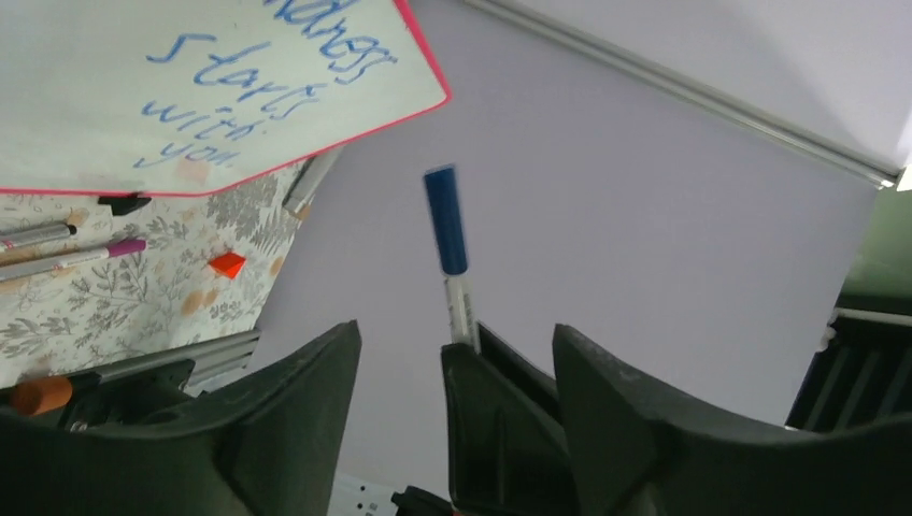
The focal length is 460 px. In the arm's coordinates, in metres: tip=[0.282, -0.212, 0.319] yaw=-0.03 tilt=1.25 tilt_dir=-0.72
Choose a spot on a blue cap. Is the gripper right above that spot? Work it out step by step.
Blue cap: pixel (441, 176)
Going straight down, the gripper lands: left of the picture
Offset right in the picture ≈ 0.043 m
Offset up in the picture ≈ -0.009 m
Picture right, in the arm's axes = (cos(yaw), sin(yaw)) = (cos(-0.03), sin(-0.03)) = (1.000, -0.030)
Picture up, in the arm's axes = (-sin(yaw), cos(yaw)) = (0.030, 1.000)
Move = offset right × picture right + offset up × picture up = 0.043 × (1.000, -0.030) + (-0.009) × (0.030, 1.000) = (0.043, -0.010) m
New position = tip + move = (0.282, -0.212) + (0.043, -0.010) = (0.325, -0.222) m
Distance to move = √(0.043² + (-0.010)²) = 0.044 m
Lined up (within 0.02 m)? 0.044 ≥ 0.02, so no
